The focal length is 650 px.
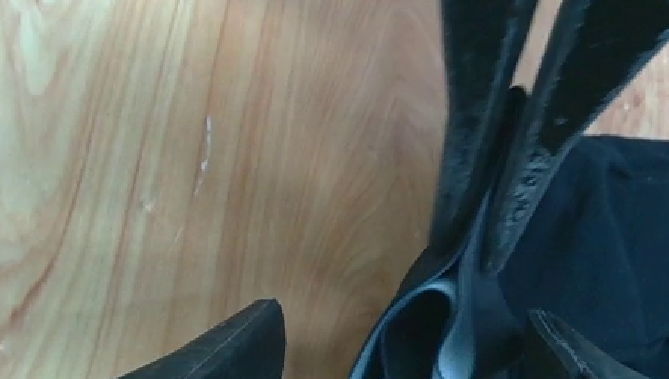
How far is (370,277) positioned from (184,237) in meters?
0.05

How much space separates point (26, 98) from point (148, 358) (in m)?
0.06

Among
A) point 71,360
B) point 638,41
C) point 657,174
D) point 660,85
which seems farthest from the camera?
point 660,85

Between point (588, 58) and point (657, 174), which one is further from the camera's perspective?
point (657, 174)

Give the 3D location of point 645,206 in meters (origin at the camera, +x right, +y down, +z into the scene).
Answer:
(0.095, 0.005, 0.188)

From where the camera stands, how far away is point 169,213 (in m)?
0.15

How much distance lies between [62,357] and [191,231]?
3.7 centimetres

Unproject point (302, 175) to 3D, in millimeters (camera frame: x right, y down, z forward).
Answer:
(-7, -3, 171)

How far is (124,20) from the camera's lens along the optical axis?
15.7cm

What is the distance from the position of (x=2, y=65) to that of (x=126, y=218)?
0.126 feet

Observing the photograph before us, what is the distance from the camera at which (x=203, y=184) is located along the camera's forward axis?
0.520ft

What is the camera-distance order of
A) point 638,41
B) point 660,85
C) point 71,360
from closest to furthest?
point 638,41, point 71,360, point 660,85

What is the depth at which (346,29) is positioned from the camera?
185mm

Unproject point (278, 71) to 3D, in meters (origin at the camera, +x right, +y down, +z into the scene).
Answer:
(-0.013, -0.030, 0.173)

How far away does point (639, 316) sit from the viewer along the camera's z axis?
0.587ft

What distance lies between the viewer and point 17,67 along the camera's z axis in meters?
0.14

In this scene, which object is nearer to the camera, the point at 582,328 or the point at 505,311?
the point at 505,311

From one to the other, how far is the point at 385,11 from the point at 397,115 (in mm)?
31

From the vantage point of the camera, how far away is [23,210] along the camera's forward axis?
0.14 meters

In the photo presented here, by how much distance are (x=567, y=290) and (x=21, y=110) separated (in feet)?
0.45

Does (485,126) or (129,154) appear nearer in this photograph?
(485,126)

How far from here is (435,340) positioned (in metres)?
0.14

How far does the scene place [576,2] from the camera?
3.45 inches
